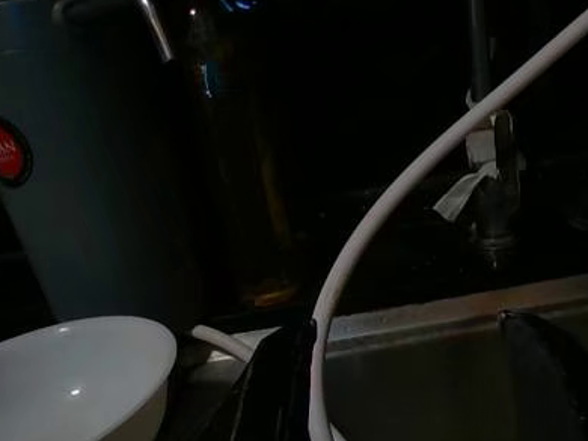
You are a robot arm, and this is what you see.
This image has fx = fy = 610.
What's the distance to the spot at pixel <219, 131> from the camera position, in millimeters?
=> 481 millimeters
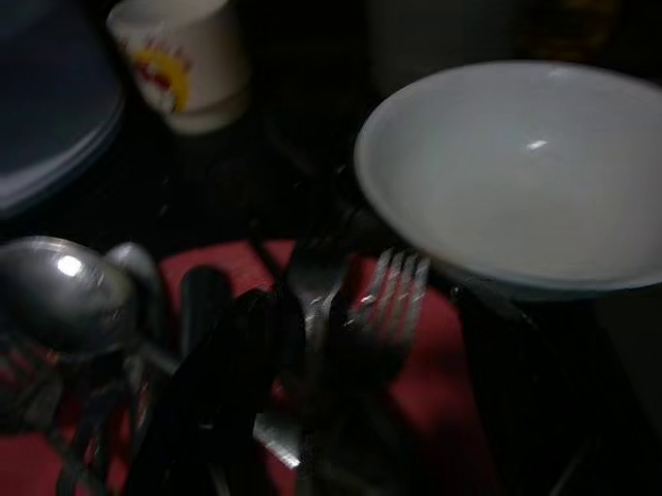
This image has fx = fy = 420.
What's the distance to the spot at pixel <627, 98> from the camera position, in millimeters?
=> 222 millimeters
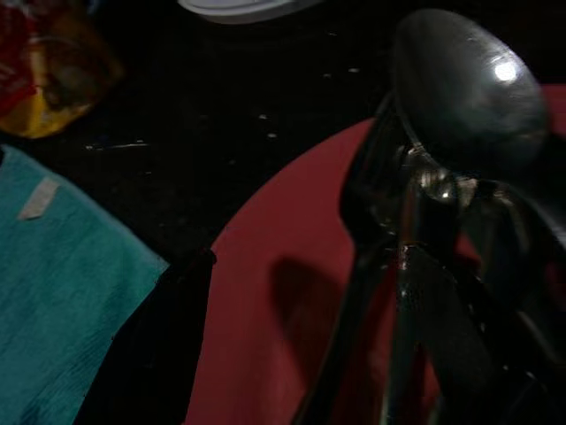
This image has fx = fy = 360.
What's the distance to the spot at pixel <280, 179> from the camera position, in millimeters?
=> 149 millimeters
